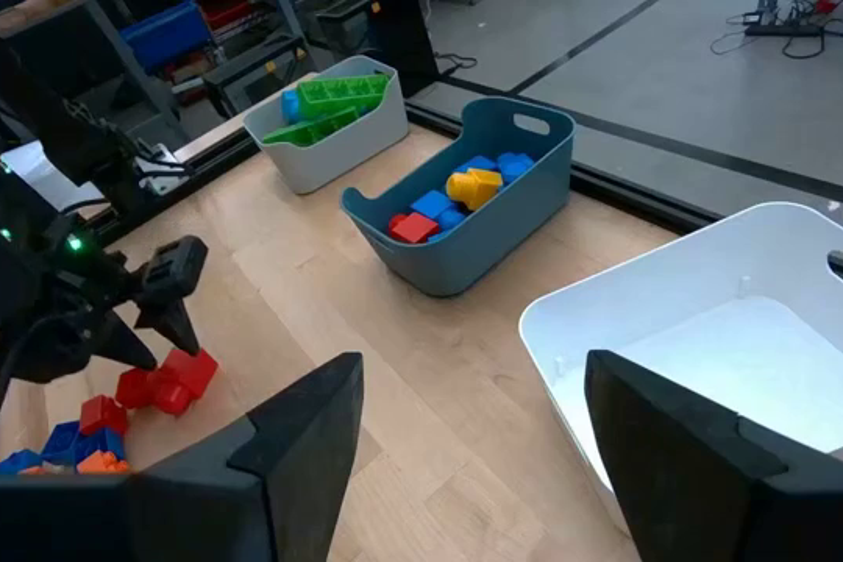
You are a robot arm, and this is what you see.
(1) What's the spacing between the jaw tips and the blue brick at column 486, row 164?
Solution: It's 444 mm.
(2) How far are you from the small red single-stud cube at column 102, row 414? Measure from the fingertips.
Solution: My estimate: 437 mm.
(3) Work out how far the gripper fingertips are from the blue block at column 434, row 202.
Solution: The gap is 399 mm.
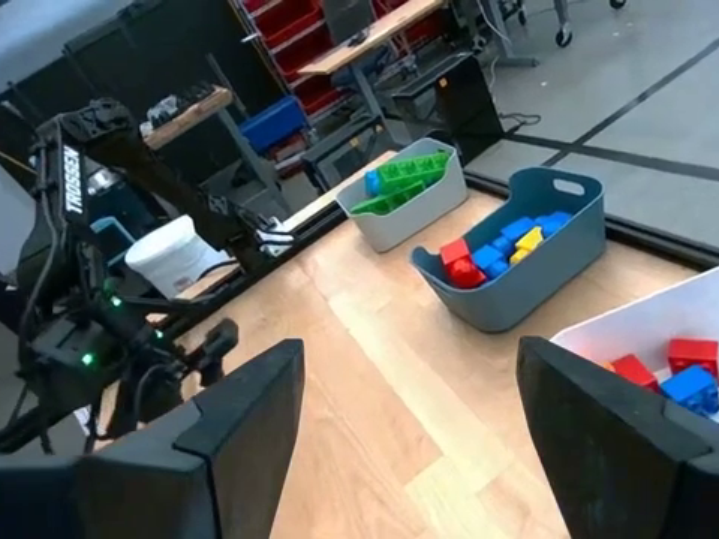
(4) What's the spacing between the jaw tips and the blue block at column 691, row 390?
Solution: It's 328 mm.
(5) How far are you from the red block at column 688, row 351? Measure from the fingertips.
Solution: My estimate: 354 mm.
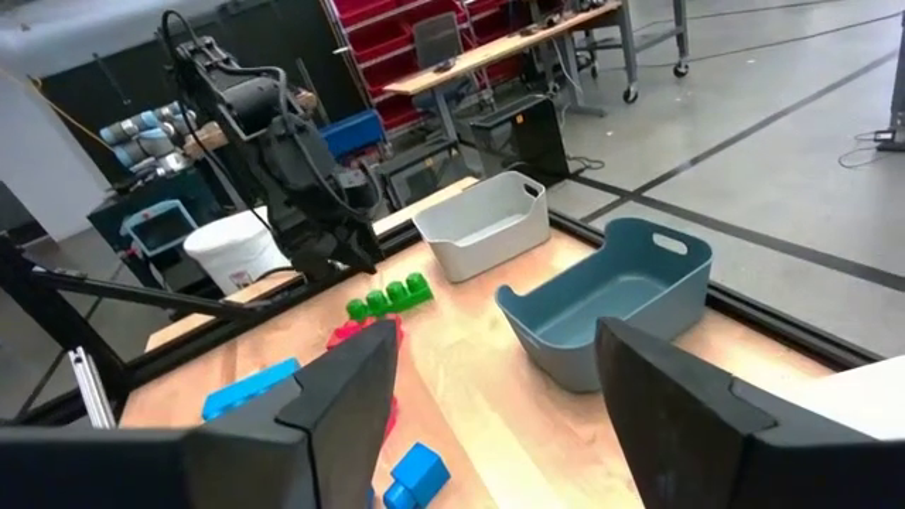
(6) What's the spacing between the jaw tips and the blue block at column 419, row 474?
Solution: It's 329 mm.
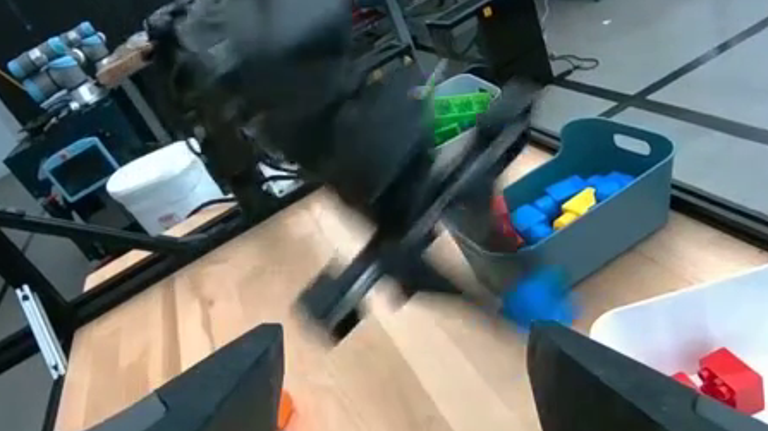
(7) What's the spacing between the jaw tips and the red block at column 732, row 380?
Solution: It's 331 mm.
